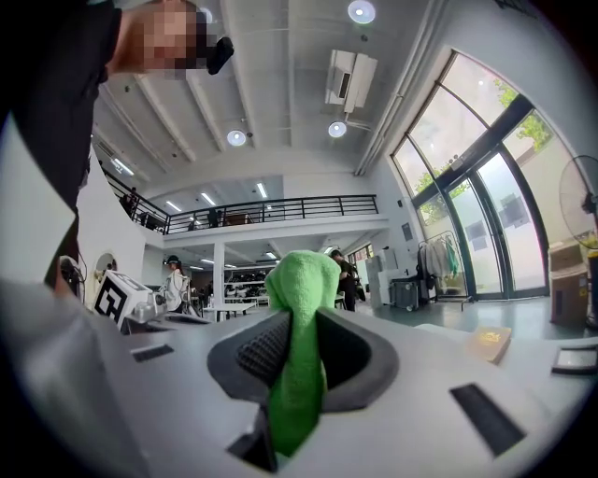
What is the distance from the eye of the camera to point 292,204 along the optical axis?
462.1cm

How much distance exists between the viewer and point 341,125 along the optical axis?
11.120 feet

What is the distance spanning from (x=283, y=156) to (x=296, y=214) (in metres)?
2.609

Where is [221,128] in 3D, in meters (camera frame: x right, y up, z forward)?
(-3.072, 4.046, 3.982)

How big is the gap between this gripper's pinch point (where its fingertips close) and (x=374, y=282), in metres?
5.299

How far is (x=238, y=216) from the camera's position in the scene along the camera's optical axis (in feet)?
15.190

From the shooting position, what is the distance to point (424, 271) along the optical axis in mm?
2533

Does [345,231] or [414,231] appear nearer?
[414,231]

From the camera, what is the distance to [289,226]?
410.0 centimetres

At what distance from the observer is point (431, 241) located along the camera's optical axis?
2.561m

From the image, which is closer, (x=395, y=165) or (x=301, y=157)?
(x=395, y=165)

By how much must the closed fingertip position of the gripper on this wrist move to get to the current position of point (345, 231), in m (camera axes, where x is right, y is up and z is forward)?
(1.284, 0.206, 4.175)

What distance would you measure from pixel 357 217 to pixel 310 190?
1879 millimetres

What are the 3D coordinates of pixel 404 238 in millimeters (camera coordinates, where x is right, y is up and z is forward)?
(2902, -49, 3581)

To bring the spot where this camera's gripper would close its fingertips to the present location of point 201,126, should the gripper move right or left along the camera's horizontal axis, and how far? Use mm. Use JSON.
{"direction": "left", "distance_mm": 3804}

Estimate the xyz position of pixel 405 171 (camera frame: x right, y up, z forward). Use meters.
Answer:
(3.124, 2.023, 3.524)

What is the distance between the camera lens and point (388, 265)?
3972 mm

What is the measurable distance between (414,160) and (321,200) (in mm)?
3154

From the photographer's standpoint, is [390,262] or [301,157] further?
[301,157]

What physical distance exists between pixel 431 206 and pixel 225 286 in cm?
621.9

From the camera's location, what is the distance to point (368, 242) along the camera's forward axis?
5824mm

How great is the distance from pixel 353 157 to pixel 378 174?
1524 mm

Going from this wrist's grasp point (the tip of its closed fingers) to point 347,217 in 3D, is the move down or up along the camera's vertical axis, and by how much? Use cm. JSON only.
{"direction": "up", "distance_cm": 64.4}

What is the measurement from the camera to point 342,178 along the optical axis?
5.092m

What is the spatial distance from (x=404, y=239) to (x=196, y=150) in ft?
27.806
